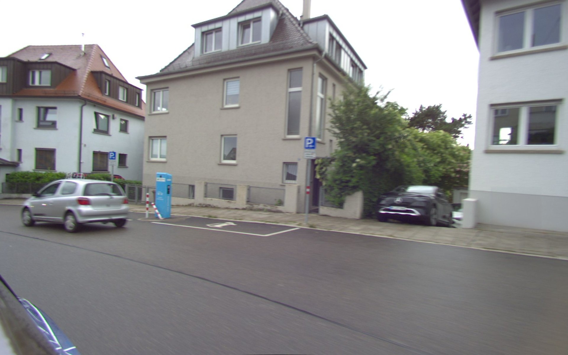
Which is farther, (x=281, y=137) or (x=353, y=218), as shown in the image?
(x=281, y=137)

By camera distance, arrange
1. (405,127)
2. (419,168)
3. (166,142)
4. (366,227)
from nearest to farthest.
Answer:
(366,227), (405,127), (419,168), (166,142)

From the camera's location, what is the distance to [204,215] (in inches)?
491

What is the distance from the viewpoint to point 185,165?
58.1 feet

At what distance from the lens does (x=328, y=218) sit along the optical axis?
11410mm

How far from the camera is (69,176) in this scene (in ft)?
65.1

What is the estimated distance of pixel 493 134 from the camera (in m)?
9.80

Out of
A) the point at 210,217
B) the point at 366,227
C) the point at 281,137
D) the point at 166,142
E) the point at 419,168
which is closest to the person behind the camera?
the point at 366,227

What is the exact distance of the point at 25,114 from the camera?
867 inches

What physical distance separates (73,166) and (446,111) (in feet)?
124

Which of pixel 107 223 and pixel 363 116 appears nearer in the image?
pixel 107 223

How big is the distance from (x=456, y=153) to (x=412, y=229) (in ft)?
34.4

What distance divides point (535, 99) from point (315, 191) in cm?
922

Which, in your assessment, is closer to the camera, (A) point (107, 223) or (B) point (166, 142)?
(A) point (107, 223)

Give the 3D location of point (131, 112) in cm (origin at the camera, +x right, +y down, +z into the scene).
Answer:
(-1363, -572, 2708)

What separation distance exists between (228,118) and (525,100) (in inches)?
492

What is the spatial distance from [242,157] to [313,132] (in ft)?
13.1

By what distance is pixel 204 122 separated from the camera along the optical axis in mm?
16952

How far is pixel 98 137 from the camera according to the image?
76.6 feet

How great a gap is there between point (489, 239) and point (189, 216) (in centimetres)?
1044

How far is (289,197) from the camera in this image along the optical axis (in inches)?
511

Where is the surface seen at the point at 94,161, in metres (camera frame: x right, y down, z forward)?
(-15.54, -1.26, 24.80)

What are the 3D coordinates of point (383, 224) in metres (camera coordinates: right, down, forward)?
(3.54, 1.60, 10.09)
